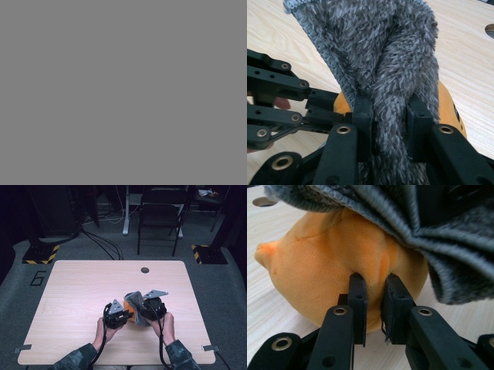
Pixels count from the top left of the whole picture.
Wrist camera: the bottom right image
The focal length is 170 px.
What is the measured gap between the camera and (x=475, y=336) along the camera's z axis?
19.8 centimetres

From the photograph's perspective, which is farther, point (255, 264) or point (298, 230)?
point (255, 264)

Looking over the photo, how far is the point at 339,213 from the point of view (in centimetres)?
8.9

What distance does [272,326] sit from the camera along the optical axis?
167 mm

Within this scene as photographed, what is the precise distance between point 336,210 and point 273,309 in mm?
147

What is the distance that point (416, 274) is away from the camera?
4.77 inches

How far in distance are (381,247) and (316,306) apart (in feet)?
0.18

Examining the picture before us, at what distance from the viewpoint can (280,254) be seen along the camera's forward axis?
4.04 inches

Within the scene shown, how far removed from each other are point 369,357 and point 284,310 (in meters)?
0.10

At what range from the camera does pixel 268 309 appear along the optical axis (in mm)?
178

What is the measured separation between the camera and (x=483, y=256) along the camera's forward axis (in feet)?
0.28

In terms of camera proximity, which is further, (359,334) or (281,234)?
(281,234)

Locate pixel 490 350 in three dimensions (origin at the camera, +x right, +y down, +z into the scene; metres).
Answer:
(0.038, 0.023, 0.055)

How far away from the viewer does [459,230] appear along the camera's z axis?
84mm

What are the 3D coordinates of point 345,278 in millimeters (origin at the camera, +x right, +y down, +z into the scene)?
(-15, 1, 97)

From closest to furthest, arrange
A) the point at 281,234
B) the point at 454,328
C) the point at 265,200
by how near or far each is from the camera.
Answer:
the point at 454,328 < the point at 281,234 < the point at 265,200

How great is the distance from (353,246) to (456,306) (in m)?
0.19

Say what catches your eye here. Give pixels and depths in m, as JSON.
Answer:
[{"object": "orange plush toy", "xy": [330, 266], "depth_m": 0.096}]
